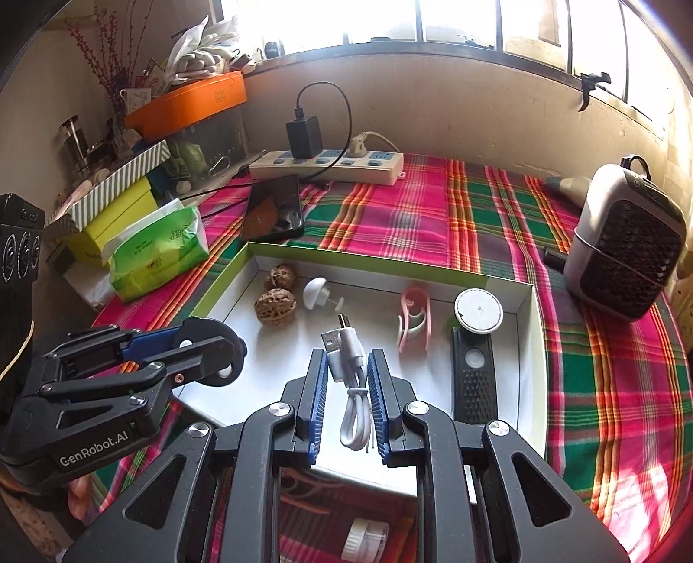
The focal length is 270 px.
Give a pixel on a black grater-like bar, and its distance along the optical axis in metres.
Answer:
(474, 381), 0.133 metres

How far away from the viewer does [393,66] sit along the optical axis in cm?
33.3

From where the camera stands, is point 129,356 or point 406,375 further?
point 406,375

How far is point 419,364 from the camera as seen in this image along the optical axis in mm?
168

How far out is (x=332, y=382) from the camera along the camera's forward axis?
168 mm

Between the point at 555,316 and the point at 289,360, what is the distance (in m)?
0.22

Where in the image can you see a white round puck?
(479,310)

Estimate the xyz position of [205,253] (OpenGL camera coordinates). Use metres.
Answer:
(-0.157, 0.042, -0.270)

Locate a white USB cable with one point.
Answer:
[351, 390]

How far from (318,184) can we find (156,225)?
226mm

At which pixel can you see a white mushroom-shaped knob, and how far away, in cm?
(314,292), 19.2 cm

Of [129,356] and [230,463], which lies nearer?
[230,463]

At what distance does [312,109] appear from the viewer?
44.0cm

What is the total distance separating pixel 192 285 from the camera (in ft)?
0.82

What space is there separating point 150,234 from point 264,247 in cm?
16.2

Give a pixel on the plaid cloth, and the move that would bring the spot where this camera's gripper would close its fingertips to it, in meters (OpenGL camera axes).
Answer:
[412,217], offset (0.072, 0.116, -0.148)

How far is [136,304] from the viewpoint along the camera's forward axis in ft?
0.80

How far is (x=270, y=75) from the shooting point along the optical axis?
1.310 feet

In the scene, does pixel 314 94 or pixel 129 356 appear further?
pixel 314 94

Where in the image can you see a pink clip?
(414,323)

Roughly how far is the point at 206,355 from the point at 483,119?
1.661ft

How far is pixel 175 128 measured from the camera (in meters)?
0.34

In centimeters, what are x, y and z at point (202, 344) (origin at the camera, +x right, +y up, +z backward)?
(-7.3, -2.8, -12.1)
